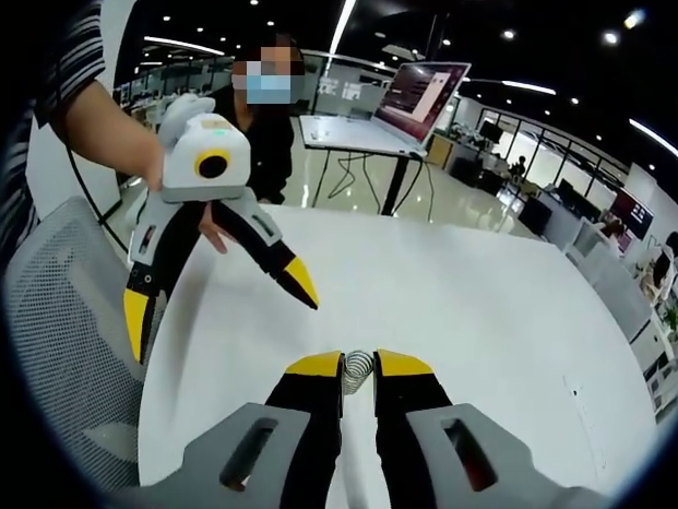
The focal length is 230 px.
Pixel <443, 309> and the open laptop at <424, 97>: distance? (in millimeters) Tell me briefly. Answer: The segment joining pixel <443, 309> and the open laptop at <424, 97> has a length of 485 millimetres.
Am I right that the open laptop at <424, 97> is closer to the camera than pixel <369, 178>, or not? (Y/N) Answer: Y
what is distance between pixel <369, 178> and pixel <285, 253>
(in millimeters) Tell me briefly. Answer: The direct distance between pixel <369, 178> and pixel <285, 253> works out to 2743 millimetres.
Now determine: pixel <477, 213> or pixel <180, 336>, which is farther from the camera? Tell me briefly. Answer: Between pixel <477, 213> and pixel <180, 336>, the greater distance from the camera belongs to pixel <477, 213>.
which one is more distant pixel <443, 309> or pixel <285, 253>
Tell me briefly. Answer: Comparing pixel <285, 253> and pixel <443, 309>, the more distant object is pixel <443, 309>.
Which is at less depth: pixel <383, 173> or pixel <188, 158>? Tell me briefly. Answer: Comparing pixel <383, 173> and pixel <188, 158>, the smaller distance from the camera belongs to pixel <188, 158>.
